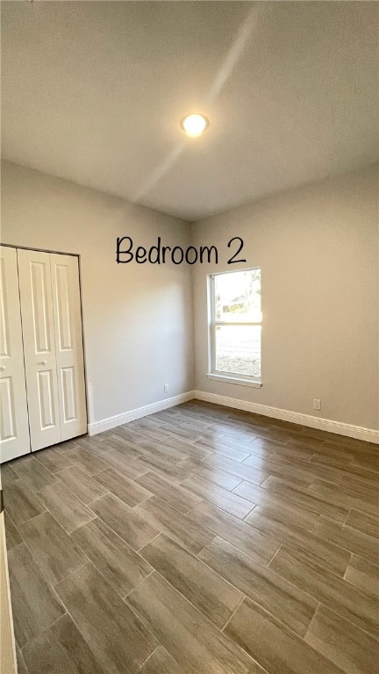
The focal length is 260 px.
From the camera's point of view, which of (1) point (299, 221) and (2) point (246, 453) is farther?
(1) point (299, 221)

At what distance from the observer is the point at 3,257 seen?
2.42m

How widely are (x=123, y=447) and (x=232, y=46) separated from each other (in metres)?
3.16

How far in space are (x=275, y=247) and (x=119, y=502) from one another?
3.09 m

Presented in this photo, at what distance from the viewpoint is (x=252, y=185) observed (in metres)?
2.95

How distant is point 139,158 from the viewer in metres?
2.41

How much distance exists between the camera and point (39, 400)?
270 centimetres

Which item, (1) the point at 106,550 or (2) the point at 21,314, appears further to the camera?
(2) the point at 21,314

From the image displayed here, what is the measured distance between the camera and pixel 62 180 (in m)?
2.76

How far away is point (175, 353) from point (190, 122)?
9.09 feet

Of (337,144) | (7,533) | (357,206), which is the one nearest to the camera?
(7,533)

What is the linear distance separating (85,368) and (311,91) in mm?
3051

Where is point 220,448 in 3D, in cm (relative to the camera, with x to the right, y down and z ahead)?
(31, 112, 268)

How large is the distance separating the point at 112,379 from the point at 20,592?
2.07 metres

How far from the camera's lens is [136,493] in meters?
2.03

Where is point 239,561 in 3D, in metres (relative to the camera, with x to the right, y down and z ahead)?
(0.27, 1.23, 1.45)

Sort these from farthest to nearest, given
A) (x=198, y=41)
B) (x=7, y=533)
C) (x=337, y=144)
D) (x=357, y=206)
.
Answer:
1. (x=357, y=206)
2. (x=337, y=144)
3. (x=7, y=533)
4. (x=198, y=41)

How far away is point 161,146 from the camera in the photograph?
7.32 ft

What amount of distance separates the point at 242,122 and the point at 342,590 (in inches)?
116

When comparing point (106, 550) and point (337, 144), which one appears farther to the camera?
point (337, 144)

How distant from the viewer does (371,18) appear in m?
1.31

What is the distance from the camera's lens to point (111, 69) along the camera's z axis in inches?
60.9

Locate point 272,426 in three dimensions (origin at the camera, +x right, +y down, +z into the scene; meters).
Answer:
(0.99, 1.07, 3.15)
